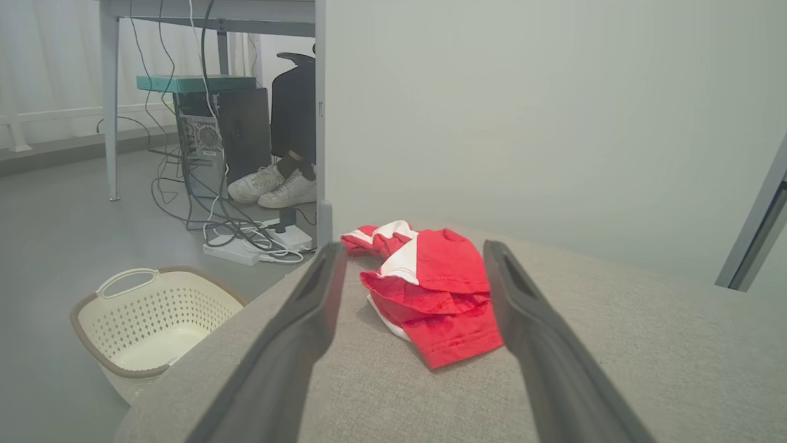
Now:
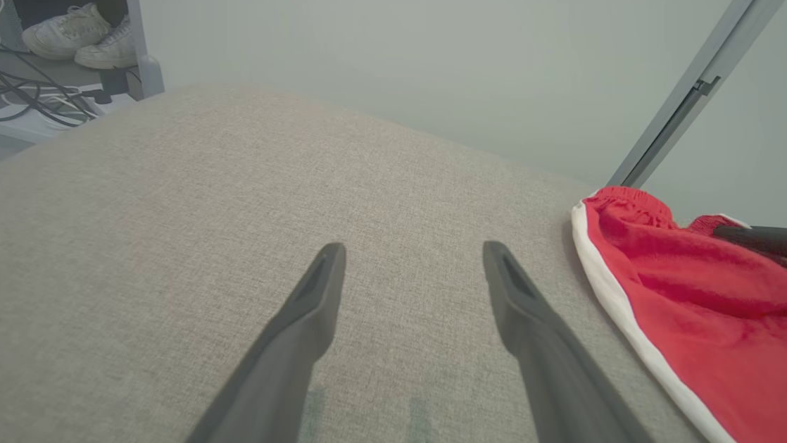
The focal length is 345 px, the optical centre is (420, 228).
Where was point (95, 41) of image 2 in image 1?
[272, 189]
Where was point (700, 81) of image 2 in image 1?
[785, 182]
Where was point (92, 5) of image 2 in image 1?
[274, 165]
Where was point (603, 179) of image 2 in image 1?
[711, 275]
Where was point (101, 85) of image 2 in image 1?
[278, 220]
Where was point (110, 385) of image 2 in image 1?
[415, 381]
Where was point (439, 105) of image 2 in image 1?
[543, 220]
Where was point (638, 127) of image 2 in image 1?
[734, 226]
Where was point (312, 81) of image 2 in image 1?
[441, 210]
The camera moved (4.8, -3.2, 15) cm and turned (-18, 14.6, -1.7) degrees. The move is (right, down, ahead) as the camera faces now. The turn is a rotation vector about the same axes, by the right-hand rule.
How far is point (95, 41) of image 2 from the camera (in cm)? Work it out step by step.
Match in image 1: (272, 189)
Lens distortion: too large to triangulate
Estimated depth ≈ 104.3 cm
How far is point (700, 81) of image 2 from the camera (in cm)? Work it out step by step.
Match in image 1: (785, 182)
Lens distortion: too large to triangulate
Estimated depth ≈ 56.7 cm
